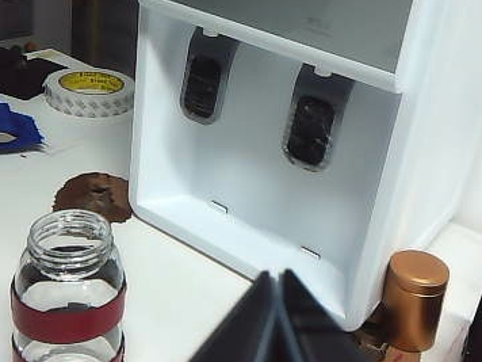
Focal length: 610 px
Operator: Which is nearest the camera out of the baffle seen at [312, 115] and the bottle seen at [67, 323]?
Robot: The bottle.
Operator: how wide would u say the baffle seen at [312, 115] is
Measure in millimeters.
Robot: Roughly 31mm.
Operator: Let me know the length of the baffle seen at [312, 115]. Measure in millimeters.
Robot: Roughly 51mm.
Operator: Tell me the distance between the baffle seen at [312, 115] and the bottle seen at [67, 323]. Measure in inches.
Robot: Roughly 8.4in.
